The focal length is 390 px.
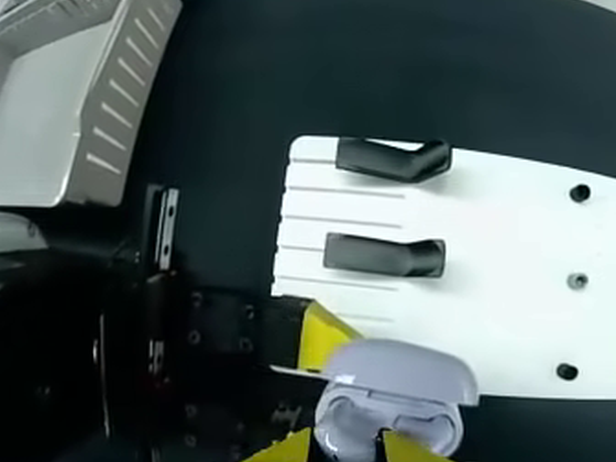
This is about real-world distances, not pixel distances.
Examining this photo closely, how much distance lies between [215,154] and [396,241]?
0.150 metres

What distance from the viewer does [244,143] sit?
28.3 centimetres

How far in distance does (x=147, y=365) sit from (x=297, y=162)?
6.73 inches

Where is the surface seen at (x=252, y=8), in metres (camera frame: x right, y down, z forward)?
(-0.055, -0.206, 0.311)

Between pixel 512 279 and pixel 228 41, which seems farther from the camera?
pixel 228 41

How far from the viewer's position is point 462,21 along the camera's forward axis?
266 mm

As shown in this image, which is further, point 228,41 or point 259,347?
point 228,41

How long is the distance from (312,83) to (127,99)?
0.152 meters

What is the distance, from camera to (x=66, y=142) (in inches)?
13.15

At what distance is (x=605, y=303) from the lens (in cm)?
20.1

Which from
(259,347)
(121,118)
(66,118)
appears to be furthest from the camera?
(66,118)

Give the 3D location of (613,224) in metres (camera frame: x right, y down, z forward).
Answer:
(0.210, -0.013, 0.209)

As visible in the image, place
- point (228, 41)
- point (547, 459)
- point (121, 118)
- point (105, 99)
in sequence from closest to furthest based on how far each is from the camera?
1. point (547, 459)
2. point (105, 99)
3. point (121, 118)
4. point (228, 41)

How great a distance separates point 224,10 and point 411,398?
35.5 centimetres

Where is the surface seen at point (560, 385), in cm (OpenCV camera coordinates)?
(16.6, 9.8, 20.0)

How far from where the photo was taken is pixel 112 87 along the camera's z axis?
261 mm

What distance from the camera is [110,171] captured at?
28.0cm

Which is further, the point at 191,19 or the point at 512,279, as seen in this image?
the point at 191,19

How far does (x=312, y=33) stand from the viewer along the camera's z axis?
29.1 centimetres

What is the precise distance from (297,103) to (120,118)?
144 millimetres

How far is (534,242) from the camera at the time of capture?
0.220 meters

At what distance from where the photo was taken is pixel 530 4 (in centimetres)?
25.8

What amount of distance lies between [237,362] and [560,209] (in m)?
0.222
